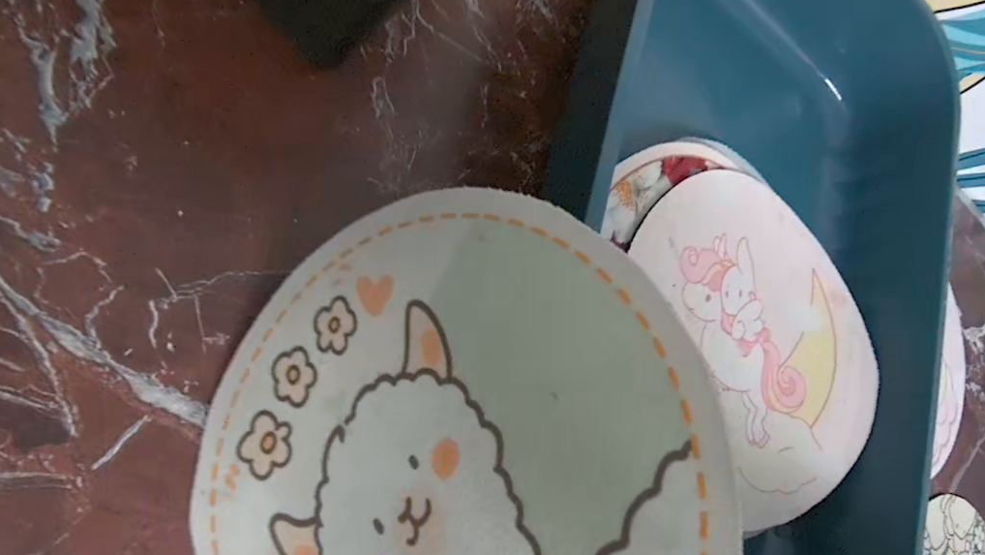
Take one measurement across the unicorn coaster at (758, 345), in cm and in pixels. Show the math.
Actual size ≈ 17.8 cm
Opposite edges: (700, 175), (830, 490)
Size in pixels = sqrt((830 - 700)^2 + (490 - 175)^2) = 341 px
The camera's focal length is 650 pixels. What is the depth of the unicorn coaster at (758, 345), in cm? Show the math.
Distance = focal length * actual size / size in pixels = 650 * 17.8 / 341 = 33.9 cm
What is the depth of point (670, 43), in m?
0.364
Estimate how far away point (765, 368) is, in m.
0.348
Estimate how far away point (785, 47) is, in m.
0.411
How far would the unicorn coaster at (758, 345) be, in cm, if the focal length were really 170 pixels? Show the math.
Distance = focal length * actual size / size in pixels = 170 * 17.8 / 341 = 8.9 cm
